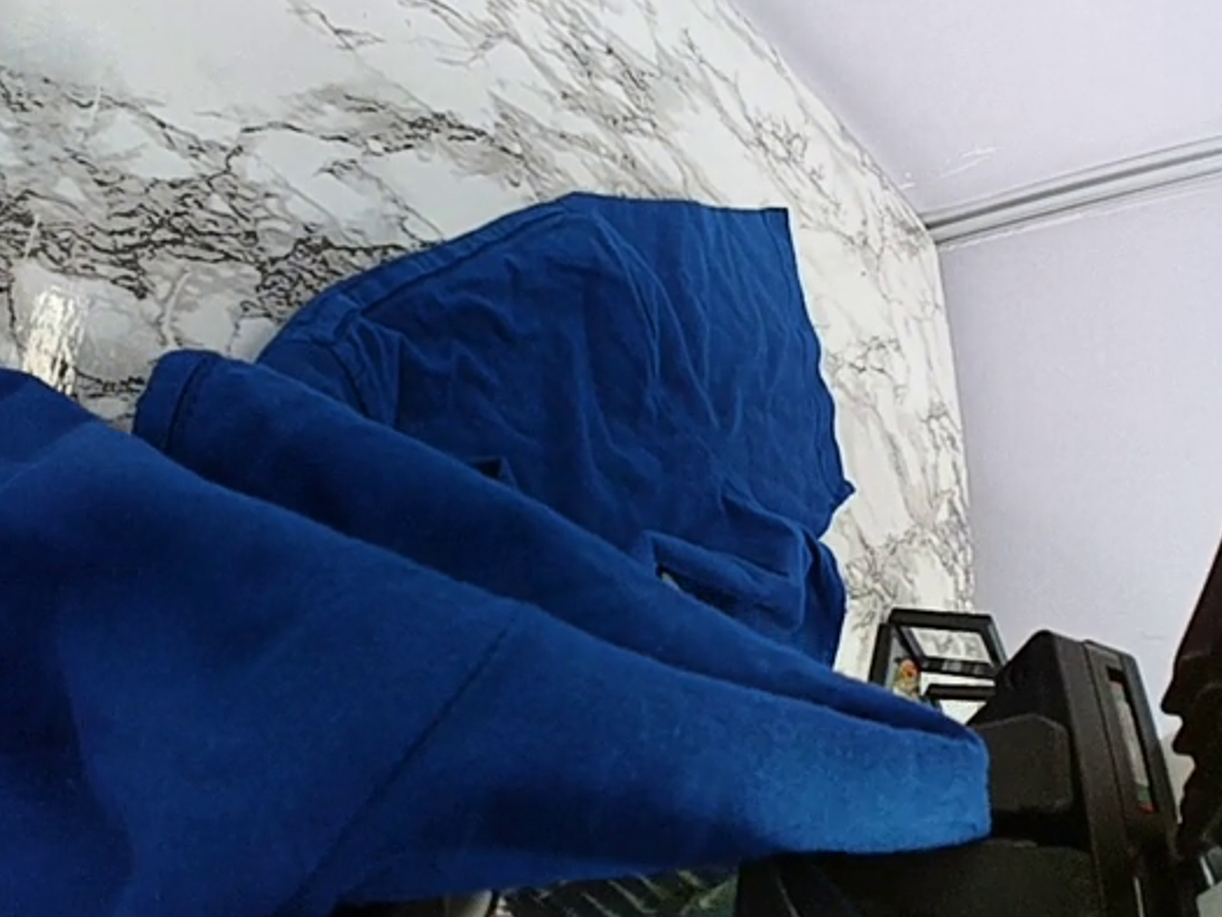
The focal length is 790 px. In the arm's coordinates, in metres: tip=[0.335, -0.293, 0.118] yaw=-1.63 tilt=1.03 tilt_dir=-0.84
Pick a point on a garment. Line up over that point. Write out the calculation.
Garment: pixel (197, 682)
Going straight down, the gripper lands at: (231, 747)
Error right in the picture: about -0.045 m
Error up in the picture: about 0.024 m
Picture right, in the arm's axes = (cos(yaw), sin(yaw)) = (cos(-1.63), sin(-1.63)) = (-0.059, -0.998)
Picture up, in the arm's axes = (-sin(yaw), cos(yaw)) = (0.998, -0.059)
Move = error right * picture right + error up * picture up = -0.045 * (-0.059, -0.998) + 0.024 * (0.998, -0.059) = (0.027, 0.043) m
New position = tip + move = (0.335, -0.293) + (0.027, 0.043) = (0.362, -0.250) m
Distance to move = sqrt(0.027^2 + 0.043^2) = 0.051 m
Lined up to begin with (within 0.02 m)? 0.051 >= 0.02, so no
